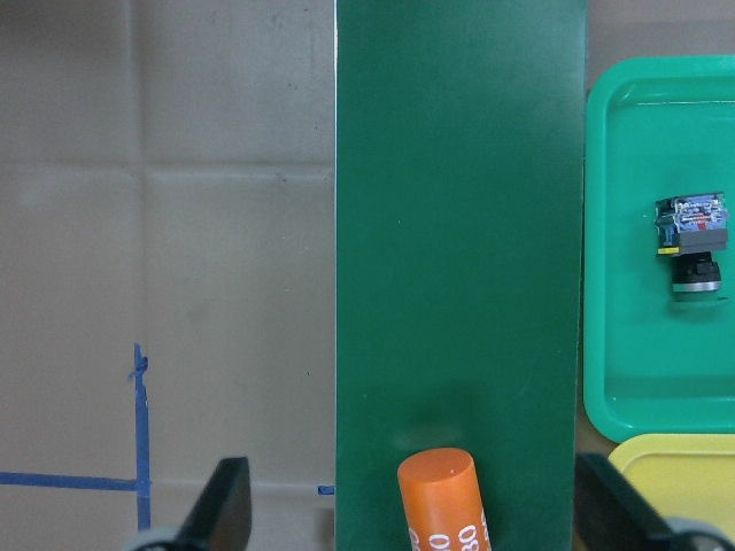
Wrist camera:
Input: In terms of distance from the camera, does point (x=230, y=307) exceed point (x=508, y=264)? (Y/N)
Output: Y
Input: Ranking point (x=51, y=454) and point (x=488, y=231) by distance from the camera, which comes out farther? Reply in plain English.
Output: Point (x=51, y=454), it's more distant.
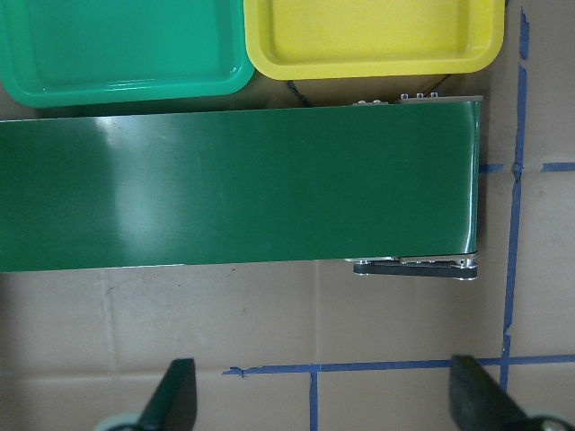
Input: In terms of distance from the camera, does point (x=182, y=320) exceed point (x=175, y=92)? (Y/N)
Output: Y
